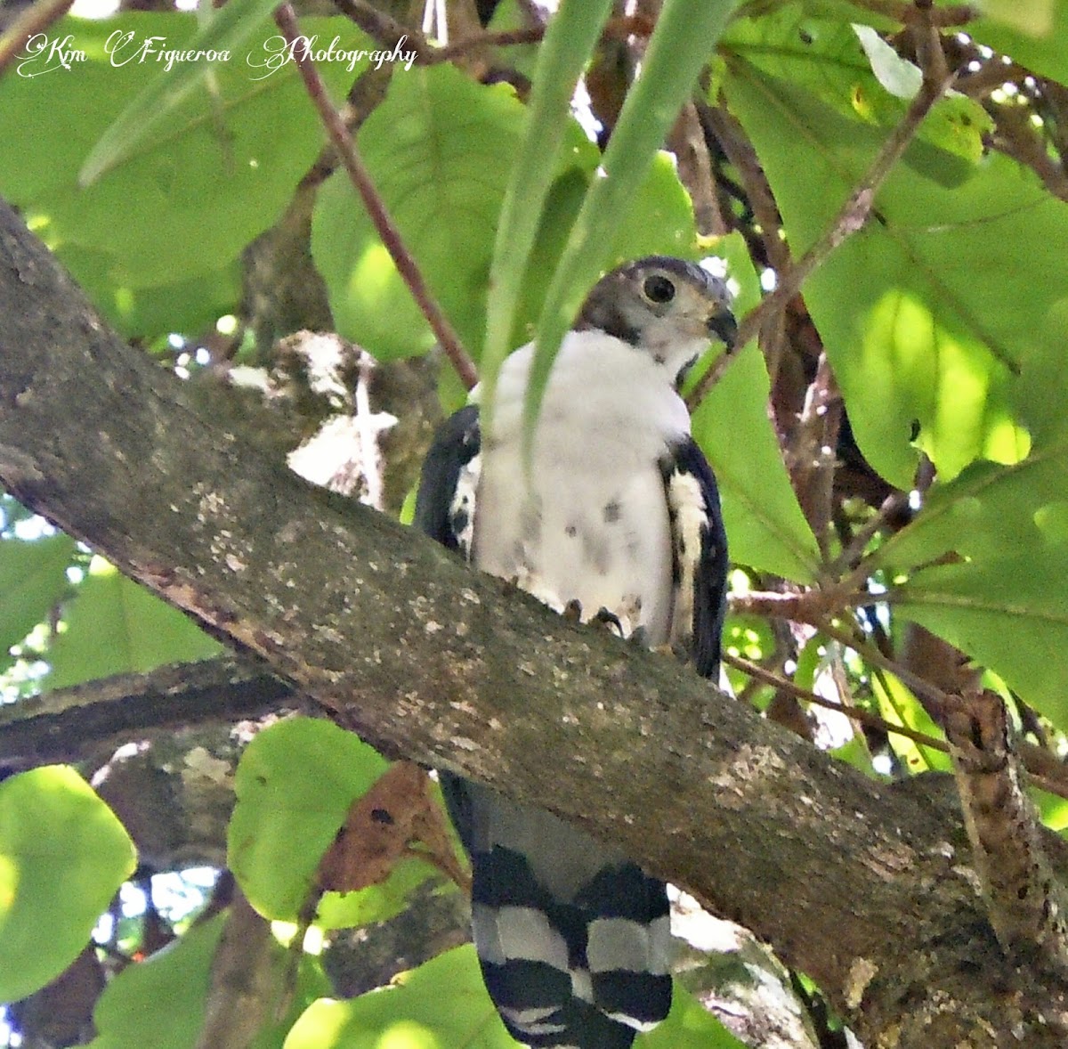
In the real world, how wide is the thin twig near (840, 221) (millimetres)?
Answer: 10 mm
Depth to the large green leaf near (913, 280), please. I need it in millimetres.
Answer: 980 mm
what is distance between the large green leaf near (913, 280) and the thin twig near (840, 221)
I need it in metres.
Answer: 0.076 m
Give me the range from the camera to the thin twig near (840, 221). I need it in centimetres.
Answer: 92.4 cm
